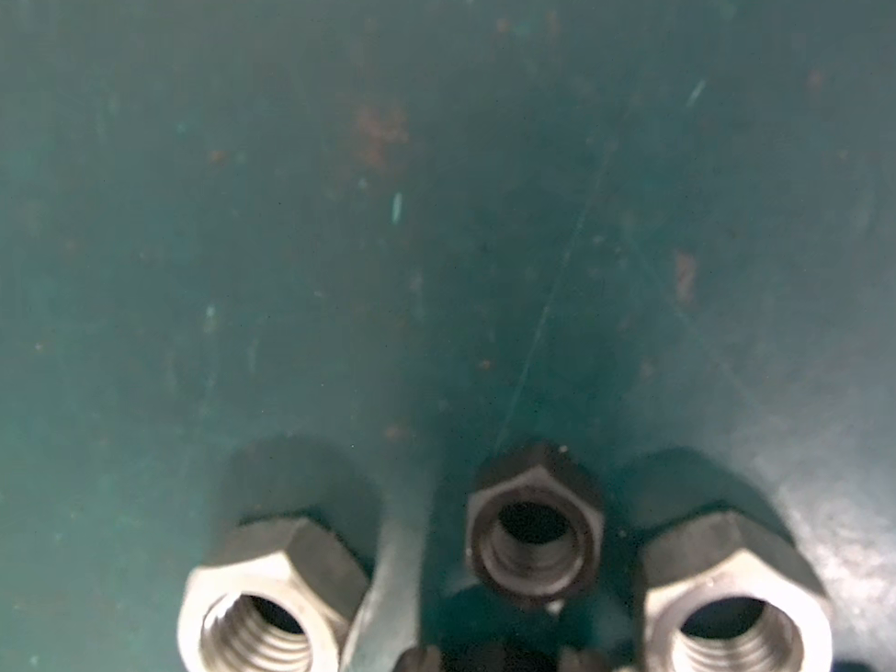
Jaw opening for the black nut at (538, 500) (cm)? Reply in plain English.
The black nut at (538, 500) has a width of 1.8 centimeters.
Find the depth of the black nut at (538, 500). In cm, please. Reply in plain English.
The camera sees the black nut at (538, 500) at a depth of 8.0 centimeters.
